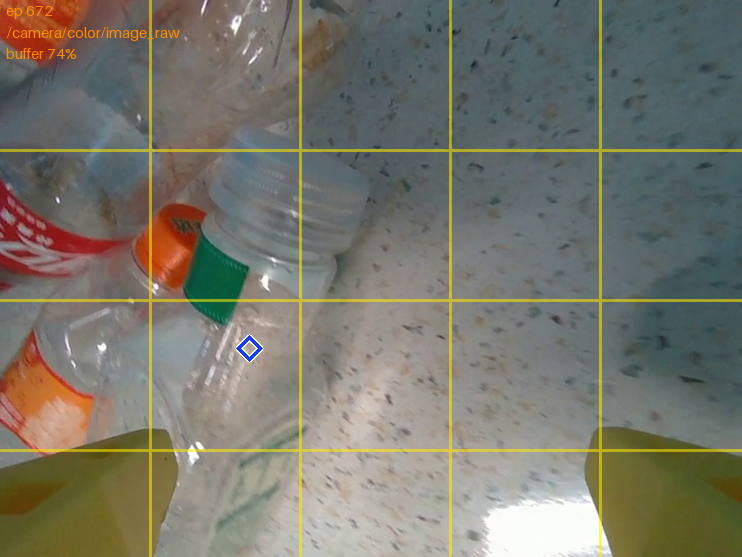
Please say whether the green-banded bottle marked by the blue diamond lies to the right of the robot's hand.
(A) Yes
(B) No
(B)
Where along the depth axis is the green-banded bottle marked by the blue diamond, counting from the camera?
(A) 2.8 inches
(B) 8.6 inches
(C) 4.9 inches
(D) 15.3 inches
(C)
